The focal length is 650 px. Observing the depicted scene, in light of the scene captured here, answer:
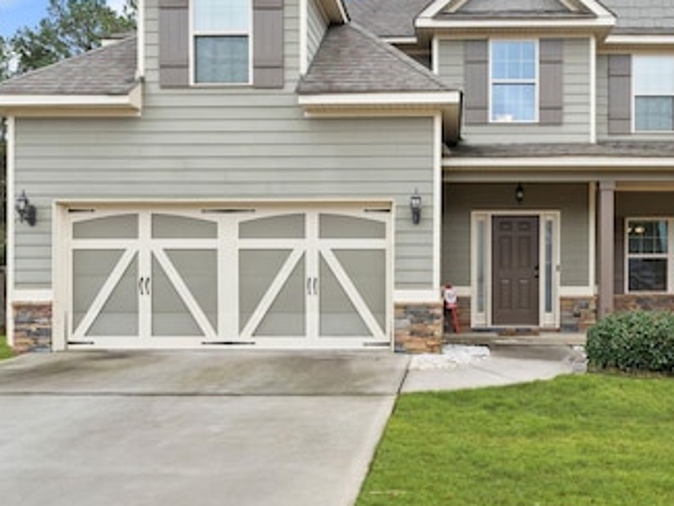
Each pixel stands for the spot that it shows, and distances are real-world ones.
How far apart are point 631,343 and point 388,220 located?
12.8ft

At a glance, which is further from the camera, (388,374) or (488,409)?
(388,374)

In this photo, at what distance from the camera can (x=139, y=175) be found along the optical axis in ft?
33.4

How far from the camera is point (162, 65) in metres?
10.0

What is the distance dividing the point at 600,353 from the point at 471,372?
1.61 meters

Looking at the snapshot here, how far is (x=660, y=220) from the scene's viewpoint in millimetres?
11774

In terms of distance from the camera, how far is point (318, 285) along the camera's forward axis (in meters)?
10.0

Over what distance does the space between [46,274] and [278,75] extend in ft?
14.6

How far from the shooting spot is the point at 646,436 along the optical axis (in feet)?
16.8

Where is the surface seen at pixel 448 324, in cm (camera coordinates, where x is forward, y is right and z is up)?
(1143, 199, -126)

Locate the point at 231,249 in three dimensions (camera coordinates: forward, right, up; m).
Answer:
(10.18, -1.51, 0.07)

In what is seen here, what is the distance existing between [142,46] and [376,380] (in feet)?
19.9

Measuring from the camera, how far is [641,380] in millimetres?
7038

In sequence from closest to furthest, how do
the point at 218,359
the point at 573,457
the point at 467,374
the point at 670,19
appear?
the point at 573,457 < the point at 467,374 < the point at 218,359 < the point at 670,19

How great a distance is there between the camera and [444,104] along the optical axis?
29.7ft

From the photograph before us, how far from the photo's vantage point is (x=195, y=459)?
209 inches

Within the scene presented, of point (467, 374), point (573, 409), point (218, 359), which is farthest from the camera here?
point (218, 359)

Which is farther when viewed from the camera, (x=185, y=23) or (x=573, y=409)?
(x=185, y=23)

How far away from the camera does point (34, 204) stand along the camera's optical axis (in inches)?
412

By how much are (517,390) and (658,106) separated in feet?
24.2

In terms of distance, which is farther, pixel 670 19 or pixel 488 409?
pixel 670 19

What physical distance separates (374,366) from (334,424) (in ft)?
8.75

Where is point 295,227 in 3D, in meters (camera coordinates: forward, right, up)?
(10.02, -0.57, 0.40)
